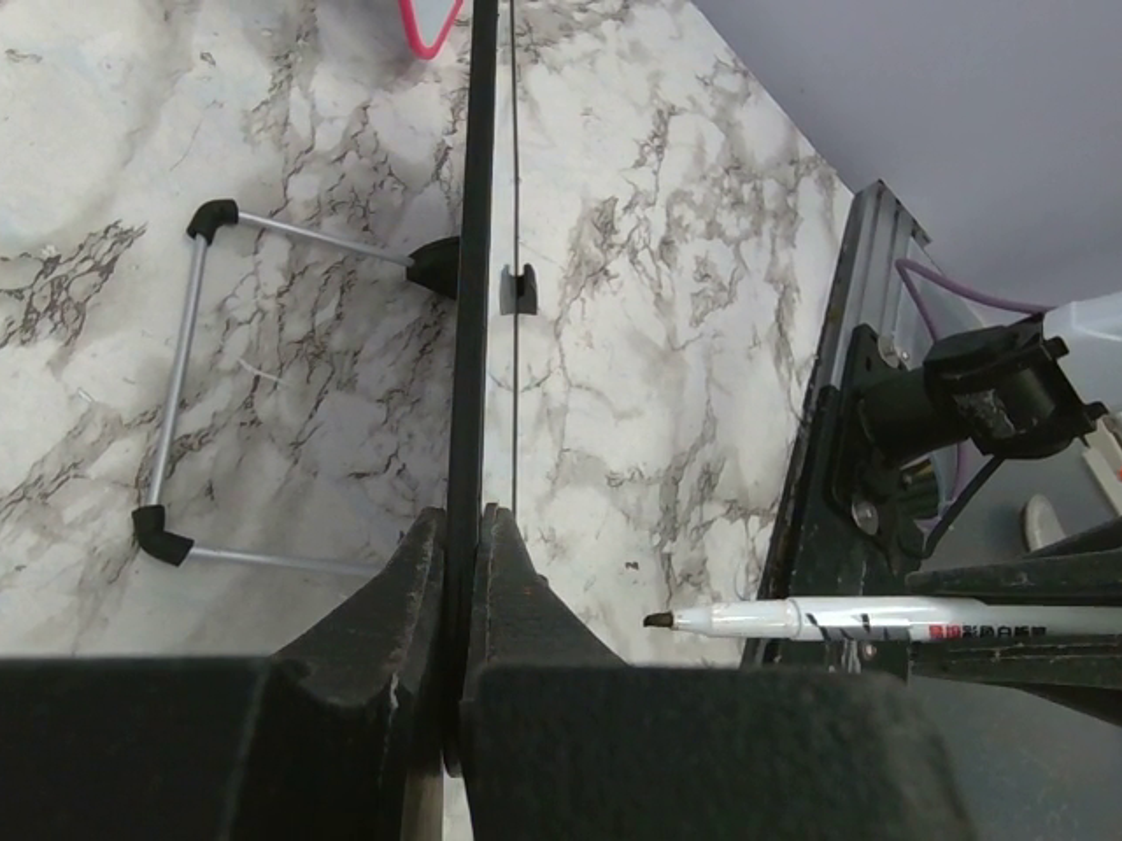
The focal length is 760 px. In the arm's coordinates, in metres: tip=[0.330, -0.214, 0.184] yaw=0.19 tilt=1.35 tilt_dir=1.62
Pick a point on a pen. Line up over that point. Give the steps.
Pen: pixel (814, 617)
Where the gripper would land: (234, 648)
Error right in the picture ≈ 0.084 m
Error up in the picture ≈ -0.012 m (measured in the arm's xy plane; from this camera angle, the point appears above the landing spot)
Picture right, in the arm's axes = (cos(yaw), sin(yaw)) = (cos(0.19), sin(0.19)) = (0.982, 0.189)
Picture up, in the arm's axes = (-sin(yaw), cos(yaw)) = (-0.189, 0.982)
Move = error right × picture right + error up × picture up = 0.084 × (0.982, 0.189) + (-0.012) × (-0.189, 0.982) = (0.085, 0.004) m
Goal = tip + move = (0.330, -0.214) + (0.085, 0.004) = (0.415, -0.210) m
Distance to move = √(0.085² + 0.004²) = 0.085 m
Lined up already (within 0.02 m)? 0.085 ≥ 0.02, so no
